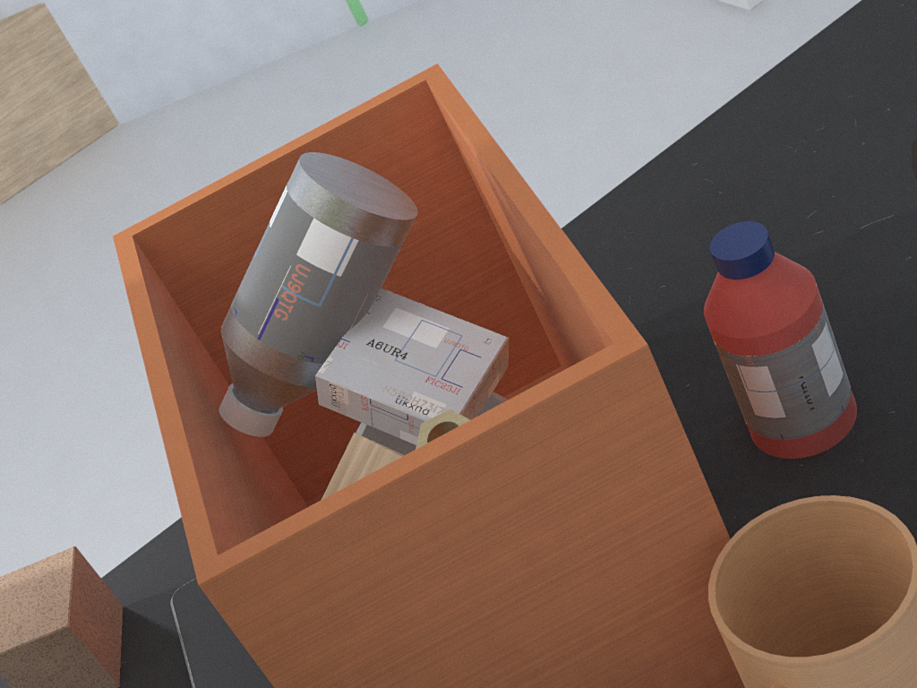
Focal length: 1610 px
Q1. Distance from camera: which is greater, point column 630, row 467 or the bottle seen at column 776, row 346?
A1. The bottle seen at column 776, row 346

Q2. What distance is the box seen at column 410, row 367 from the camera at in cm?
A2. 77.4 centimeters

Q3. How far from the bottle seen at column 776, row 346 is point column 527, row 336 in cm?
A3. 20.0 centimeters

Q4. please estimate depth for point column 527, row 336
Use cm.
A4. 97.6 centimeters

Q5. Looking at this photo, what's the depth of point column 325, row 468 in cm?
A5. 98.4 centimeters

